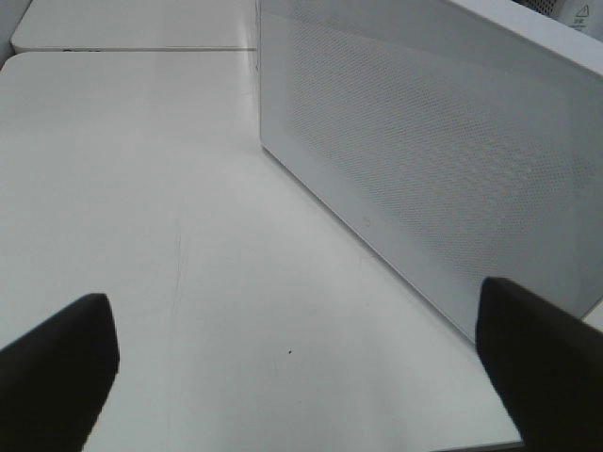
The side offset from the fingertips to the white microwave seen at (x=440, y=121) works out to 9.8 cm to the right.
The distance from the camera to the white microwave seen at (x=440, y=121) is 31.4 cm.
